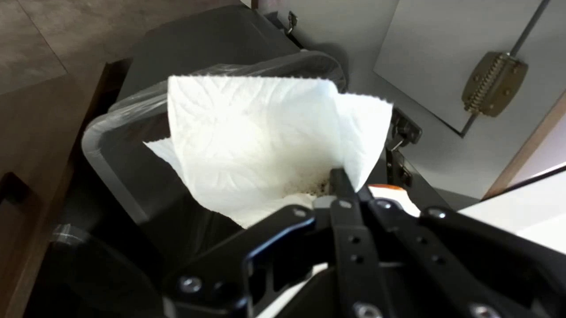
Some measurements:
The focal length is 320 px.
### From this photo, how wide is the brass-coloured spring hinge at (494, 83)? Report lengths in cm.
Looks like 4.2 centimetres.

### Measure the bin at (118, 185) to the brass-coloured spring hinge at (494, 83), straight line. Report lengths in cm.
My estimate is 50.1 centimetres.

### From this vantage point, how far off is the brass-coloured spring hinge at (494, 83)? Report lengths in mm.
Looks like 277 millimetres.

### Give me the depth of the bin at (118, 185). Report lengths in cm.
Maybe 50.1 centimetres.

